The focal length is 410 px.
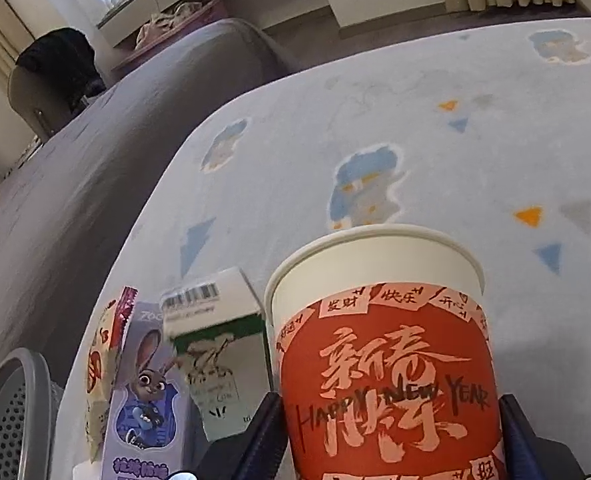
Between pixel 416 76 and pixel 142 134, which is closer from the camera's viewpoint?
pixel 416 76

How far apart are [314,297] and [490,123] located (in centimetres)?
22.3

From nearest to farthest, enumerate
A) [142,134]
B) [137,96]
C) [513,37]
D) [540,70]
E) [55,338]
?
[540,70], [513,37], [55,338], [142,134], [137,96]

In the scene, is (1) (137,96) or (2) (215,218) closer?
(2) (215,218)

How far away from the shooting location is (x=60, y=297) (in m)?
0.554

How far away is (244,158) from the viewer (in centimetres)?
38.4

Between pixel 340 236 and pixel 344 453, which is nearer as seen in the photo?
pixel 344 453

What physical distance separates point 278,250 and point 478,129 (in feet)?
0.527

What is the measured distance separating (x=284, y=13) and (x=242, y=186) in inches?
94.70

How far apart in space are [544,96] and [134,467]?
0.353 meters

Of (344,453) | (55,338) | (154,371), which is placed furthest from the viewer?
(55,338)

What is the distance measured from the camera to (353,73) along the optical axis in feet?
1.333

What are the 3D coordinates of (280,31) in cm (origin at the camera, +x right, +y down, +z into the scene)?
(-16.5, -134.5, 241.0)

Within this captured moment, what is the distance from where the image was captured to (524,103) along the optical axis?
256mm

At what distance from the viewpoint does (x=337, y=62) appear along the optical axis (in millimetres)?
450

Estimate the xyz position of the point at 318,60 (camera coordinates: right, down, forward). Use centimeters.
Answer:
(6.7, -81.0, 172.9)

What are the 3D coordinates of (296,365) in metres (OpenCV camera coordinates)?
(0.000, 0.032, 0.101)

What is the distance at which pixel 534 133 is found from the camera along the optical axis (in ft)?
0.762

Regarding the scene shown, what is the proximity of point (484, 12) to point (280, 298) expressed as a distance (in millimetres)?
1825

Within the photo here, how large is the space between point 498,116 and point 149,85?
0.772 meters

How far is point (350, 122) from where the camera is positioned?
1.107 feet

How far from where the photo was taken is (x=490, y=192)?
0.217 m

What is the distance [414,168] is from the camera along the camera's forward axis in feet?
0.855
